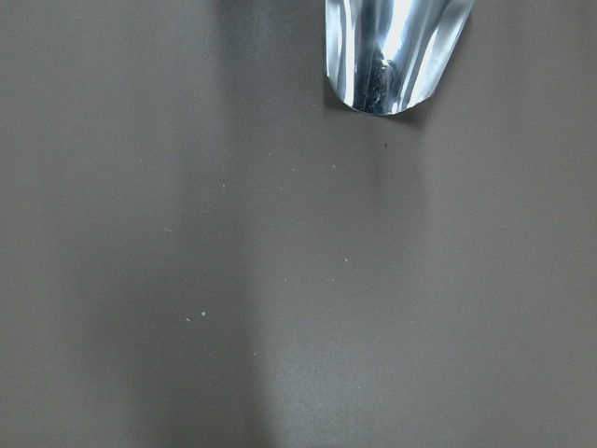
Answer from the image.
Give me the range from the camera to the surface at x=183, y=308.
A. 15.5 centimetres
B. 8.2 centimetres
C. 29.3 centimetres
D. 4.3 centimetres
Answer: C
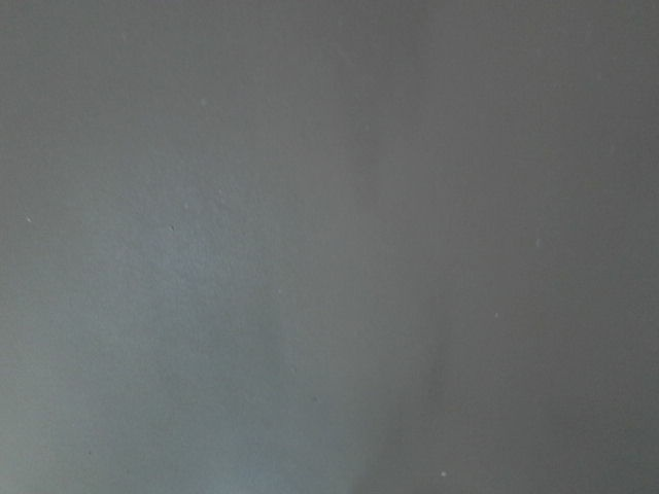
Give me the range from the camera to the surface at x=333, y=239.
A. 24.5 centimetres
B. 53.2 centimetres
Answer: A
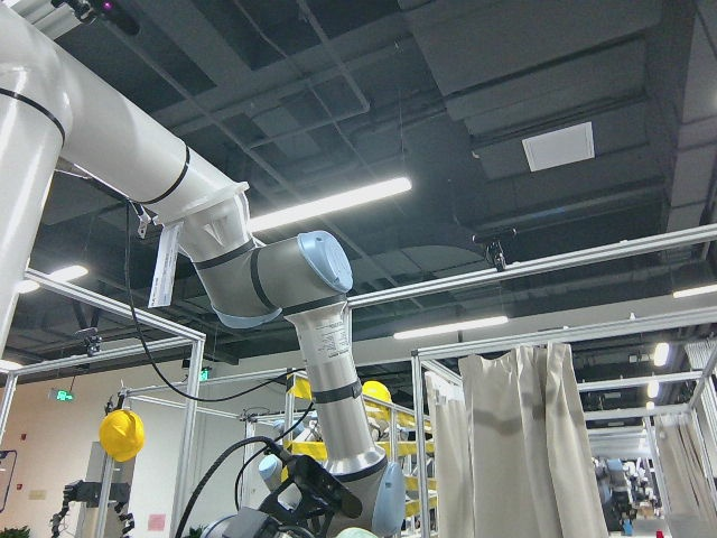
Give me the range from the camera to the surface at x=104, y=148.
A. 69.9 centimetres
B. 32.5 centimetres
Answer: A
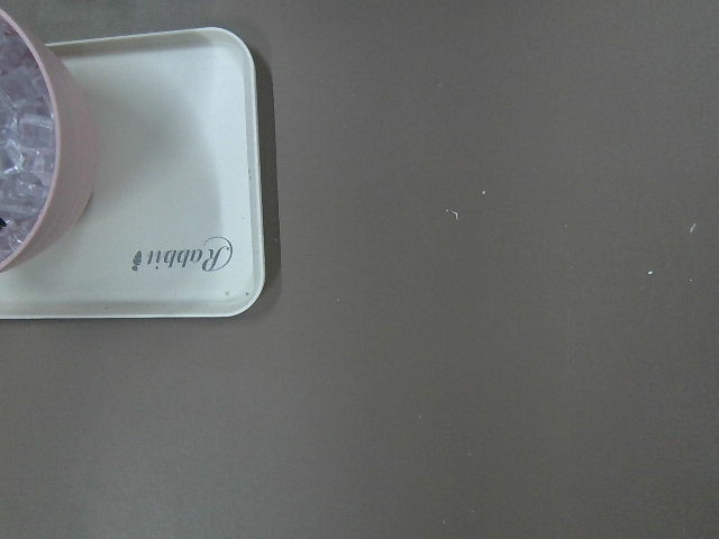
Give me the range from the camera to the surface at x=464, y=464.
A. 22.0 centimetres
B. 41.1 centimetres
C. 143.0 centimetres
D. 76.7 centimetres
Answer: B
